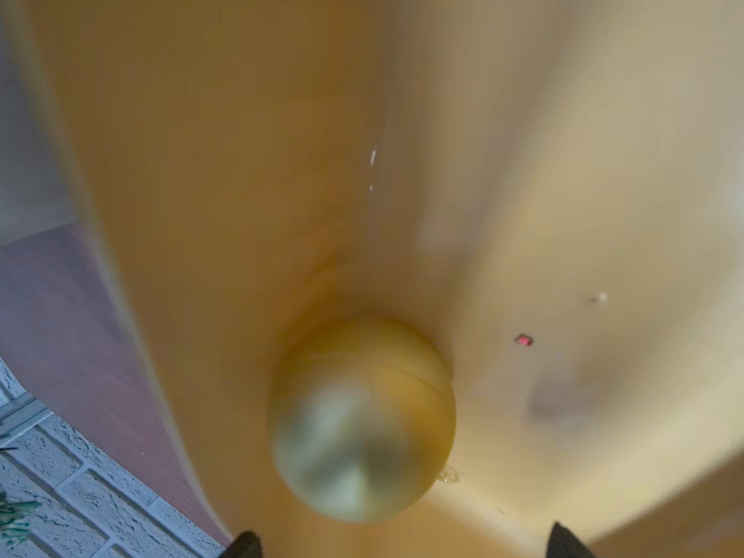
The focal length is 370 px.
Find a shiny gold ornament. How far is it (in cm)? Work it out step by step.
Pixel: (362, 400)
Edges: (270, 431), (455, 407)
Size in the image = sqrt((455 - 270)^2 + (431 - 407)^2) = 187 px
Actual size: about 5.6 cm
Distance = focal length * actual size / size in the image = 370 * 5.6 / 187 = 11.1 cm
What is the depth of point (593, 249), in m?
0.086
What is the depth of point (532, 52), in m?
0.072
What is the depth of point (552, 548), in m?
0.090
